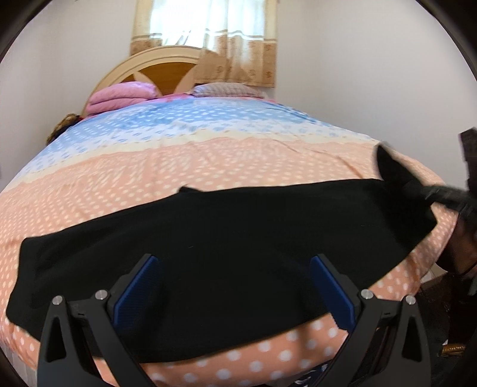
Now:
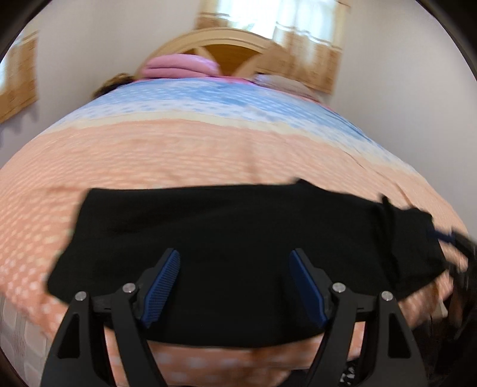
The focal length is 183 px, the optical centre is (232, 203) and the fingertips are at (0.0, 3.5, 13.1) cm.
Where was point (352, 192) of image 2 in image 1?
[268, 182]
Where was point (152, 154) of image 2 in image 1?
[74, 196]
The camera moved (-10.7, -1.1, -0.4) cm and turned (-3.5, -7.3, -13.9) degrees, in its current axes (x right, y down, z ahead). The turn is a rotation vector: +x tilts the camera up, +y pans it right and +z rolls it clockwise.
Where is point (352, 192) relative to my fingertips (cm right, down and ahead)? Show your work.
In image 1: (268, 182)
Lens distortion: too large to triangulate
Depth by eye ≈ 25.6 cm
Right of the camera ≈ 19.9 cm
Down from the camera ≈ -1.8 cm
From the fingertips = (right, down, depth) - fingertips = (19.9, -1.8, 25.6) - (0.0, 3.5, 13.1) = (19.9, -5.3, 12.5) cm
If I closed now, would that point be between the fingertips? no
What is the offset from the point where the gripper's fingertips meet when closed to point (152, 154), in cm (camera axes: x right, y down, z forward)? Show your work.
In image 1: (74, 196)
Lens distortion: too large to triangulate
Depth by eye ≈ 27.2 cm
Right of the camera ≈ -13.1 cm
Down from the camera ≈ -8.1 cm
From the fingertips = (right, down, depth) - fingertips = (-13.1, -8.1, 27.2) - (0.0, 3.5, 13.1) = (-13.1, -11.6, 14.1) cm
If I closed now, would that point be between the fingertips? no
